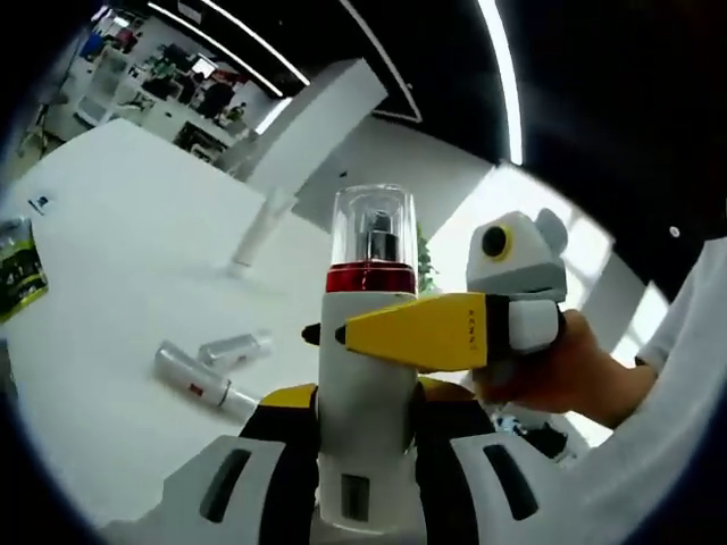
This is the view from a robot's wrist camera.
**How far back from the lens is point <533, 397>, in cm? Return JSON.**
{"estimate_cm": 11.9}

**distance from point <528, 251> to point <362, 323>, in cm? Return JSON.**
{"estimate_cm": 12.9}

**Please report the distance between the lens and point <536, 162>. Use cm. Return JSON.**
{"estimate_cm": 220.1}

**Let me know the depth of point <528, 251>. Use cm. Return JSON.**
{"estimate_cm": 13.5}

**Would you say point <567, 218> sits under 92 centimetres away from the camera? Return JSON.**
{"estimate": false}

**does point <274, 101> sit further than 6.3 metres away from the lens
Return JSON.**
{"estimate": false}

